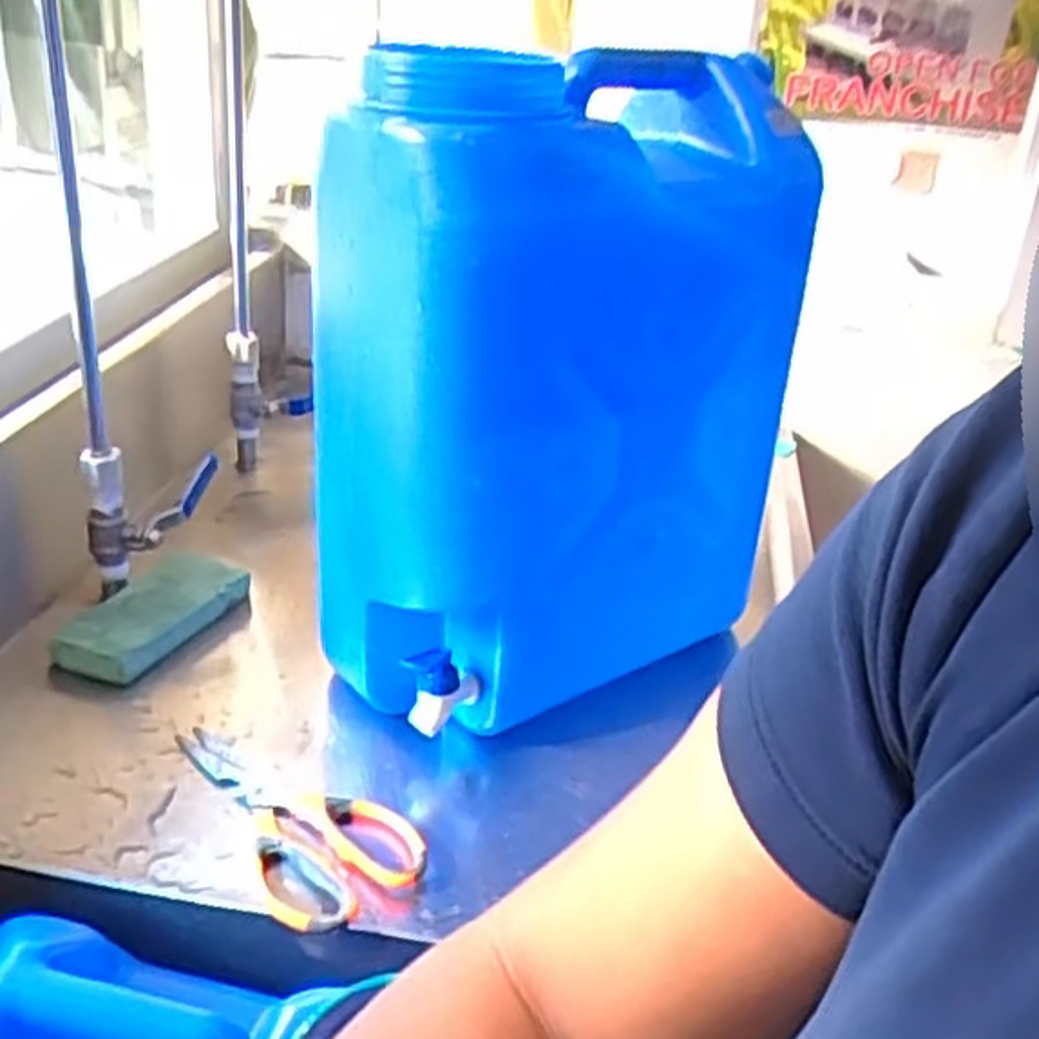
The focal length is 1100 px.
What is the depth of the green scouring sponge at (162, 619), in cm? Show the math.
Edges: (70, 673), (223, 560)
Real span parallel to the image plane ≈ 14.2 cm
Span in the image = √((223 − 70)² + (673 − 560)²) = 190 px
Depth = focal length × real span ÷ span in the image = 1100 × 14.2 ÷ 190 = 82.2 cm
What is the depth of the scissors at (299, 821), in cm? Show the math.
Edges: (200, 727), (313, 933)
Real span parallel to the image plane ≈ 14.3 cm
Span in the image = √((313 − 200)² + (933 − 727)²) = 235 px
Depth = focal length × real span ÷ span in the image = 1100 × 14.3 ÷ 235 = 66.9 cm
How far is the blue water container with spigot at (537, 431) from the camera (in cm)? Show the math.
Edges: (485, 47), (485, 736)
Real span parallel to the image plane ≈ 45.0 cm
Span in the image = 736 − 47 = 689 px
Depth = focal length × real span ÷ span in the image = 1100 × 45.0 ÷ 689 = 71.8 cm
